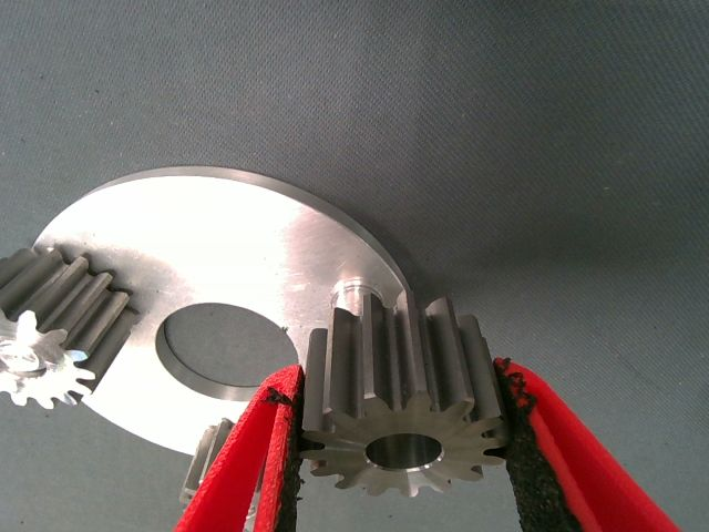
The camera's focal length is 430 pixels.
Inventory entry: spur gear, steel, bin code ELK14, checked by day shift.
**Question:** What's the distance to the round plate near (x=223, y=255) from the camera position? Roughly is fine.
**Answer:** 12 cm

**Question:** So how far away from us is the surface at (x=206, y=84) in this picture? Roughly is fine.
**Answer:** 10 cm

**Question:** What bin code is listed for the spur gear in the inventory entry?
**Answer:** The bin code listed is ELK14.

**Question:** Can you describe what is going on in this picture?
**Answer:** A gripper with red fingers and black pads is holding a metal gear with a hole through its center. Behind it, a round metal plate with a large central hole lies on a dark grey surface, with other toothed metal parts around it.

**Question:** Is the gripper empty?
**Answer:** No, the gripper is holding a metal gear.

**Question:** how far is it the surface at (x=226, y=62) to the round plate near (x=223, y=255)
Roughly is fine.
**Answer:** 5 cm

**Question:** How do the surface at (x=606, y=356) and the surface at (x=458, y=170) compare, which is closer to the camera?
**Answer:** the surface at (x=458, y=170)

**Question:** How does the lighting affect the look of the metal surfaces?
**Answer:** The light reflects brightly off parts of the metal, leaving some areas looking almost white.

